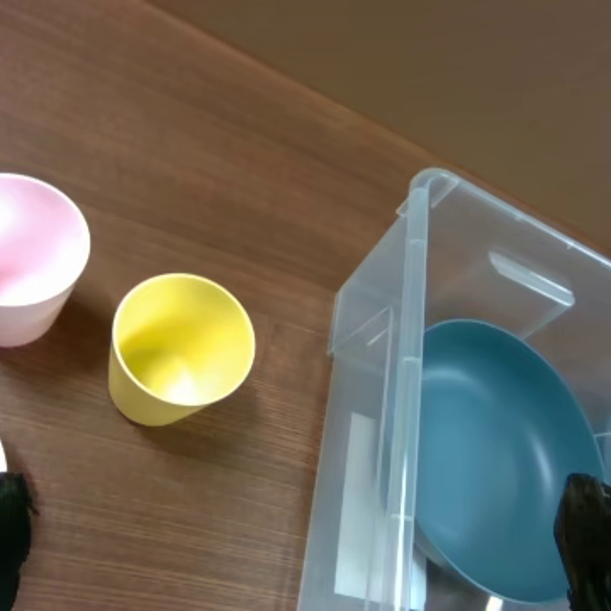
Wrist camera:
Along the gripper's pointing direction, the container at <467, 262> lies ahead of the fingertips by 31.7 cm.
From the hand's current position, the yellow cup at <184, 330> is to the left.
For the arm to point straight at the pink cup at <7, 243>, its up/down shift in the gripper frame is 3.8 cm down.
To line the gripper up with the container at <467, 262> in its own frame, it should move 12.8 cm right and 8.0 cm down.
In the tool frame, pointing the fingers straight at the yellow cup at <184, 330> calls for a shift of 7.1 cm left and 9.4 cm down.
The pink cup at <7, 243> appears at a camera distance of 32.7 cm.
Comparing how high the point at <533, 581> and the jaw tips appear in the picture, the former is lower.
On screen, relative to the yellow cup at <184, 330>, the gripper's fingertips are lower.
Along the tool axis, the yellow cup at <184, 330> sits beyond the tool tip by 23.4 cm.
